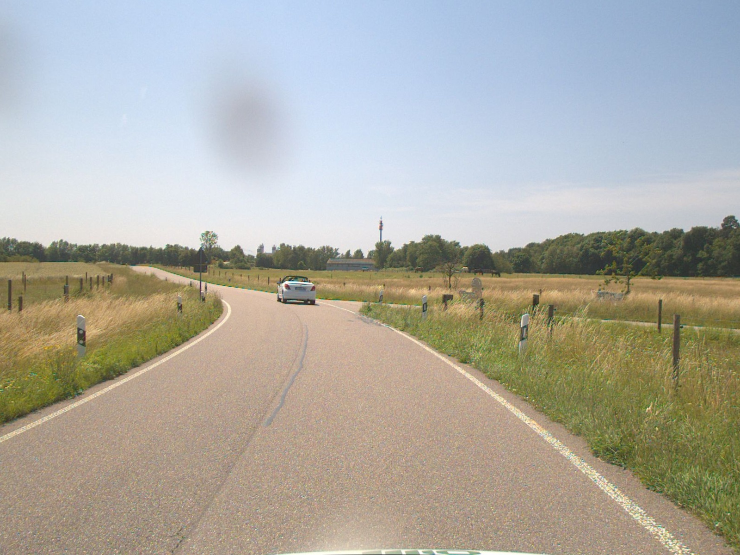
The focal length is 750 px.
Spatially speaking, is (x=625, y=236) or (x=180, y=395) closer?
(x=180, y=395)

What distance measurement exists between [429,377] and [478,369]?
1319mm

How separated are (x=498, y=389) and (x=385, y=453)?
14.9 feet

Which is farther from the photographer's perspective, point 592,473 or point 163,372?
point 163,372

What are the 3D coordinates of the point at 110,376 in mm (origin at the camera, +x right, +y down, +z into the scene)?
(-4151, 1507, 12021)

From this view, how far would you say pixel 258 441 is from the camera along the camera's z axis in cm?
746

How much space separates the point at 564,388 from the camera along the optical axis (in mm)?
8621

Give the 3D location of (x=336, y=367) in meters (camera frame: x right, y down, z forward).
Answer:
(-0.61, 1.58, 13.73)

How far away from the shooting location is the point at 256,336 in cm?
2125

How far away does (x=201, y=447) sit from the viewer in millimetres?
7254

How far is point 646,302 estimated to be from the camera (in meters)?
36.2

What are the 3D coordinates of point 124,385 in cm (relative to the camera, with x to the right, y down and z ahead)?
(-402, 167, 1229)

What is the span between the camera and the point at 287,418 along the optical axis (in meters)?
8.56

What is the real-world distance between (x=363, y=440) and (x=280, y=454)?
91 cm

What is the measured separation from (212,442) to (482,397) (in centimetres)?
408

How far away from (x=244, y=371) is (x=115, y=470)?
6.86m

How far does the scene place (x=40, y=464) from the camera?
6806 mm

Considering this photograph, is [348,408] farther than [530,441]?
Yes

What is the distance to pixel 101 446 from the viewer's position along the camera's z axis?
7589 millimetres

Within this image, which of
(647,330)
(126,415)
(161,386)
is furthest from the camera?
(647,330)

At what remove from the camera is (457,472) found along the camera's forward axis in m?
6.23

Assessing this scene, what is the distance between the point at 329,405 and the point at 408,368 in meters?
4.38

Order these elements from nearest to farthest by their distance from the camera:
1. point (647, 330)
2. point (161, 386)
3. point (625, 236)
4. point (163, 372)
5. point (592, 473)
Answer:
point (592, 473) → point (161, 386) → point (163, 372) → point (647, 330) → point (625, 236)
